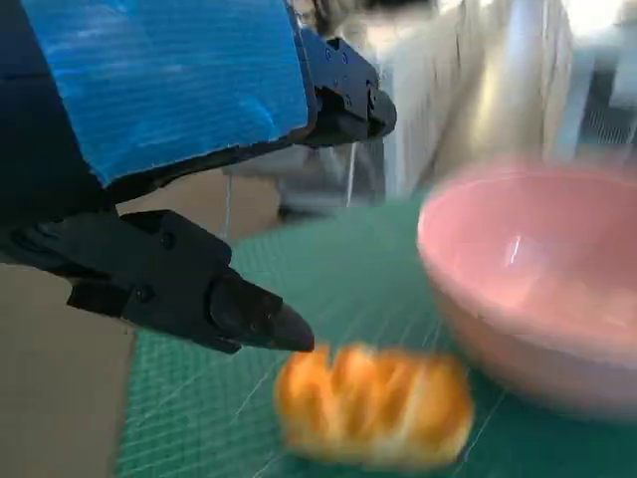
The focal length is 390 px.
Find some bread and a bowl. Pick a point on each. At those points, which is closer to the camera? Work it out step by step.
Bread: pixel (383, 408), depth ~ 21.0 cm
Bowl: pixel (528, 246), depth ~ 32.2 cm
Comparison: 21.0 < 32.2
Closer to the camera: bread
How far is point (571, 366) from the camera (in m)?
0.178
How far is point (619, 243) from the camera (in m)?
0.294
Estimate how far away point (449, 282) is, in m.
0.218
